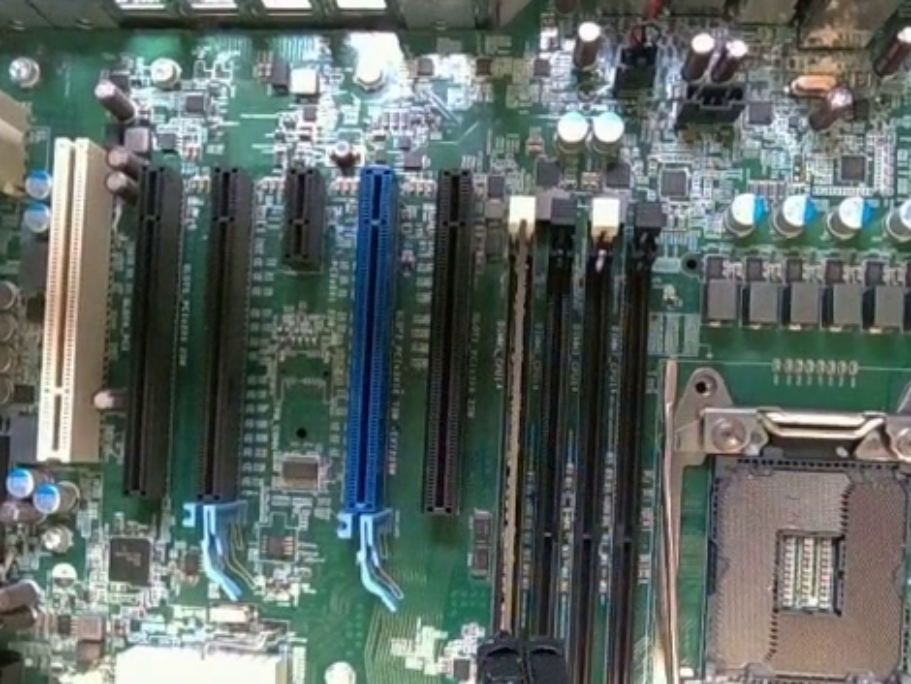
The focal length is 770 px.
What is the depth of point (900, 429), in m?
0.19
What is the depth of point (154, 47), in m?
0.21
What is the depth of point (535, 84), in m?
0.20
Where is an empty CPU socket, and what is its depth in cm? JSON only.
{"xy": [811, 562], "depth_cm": 19.6}
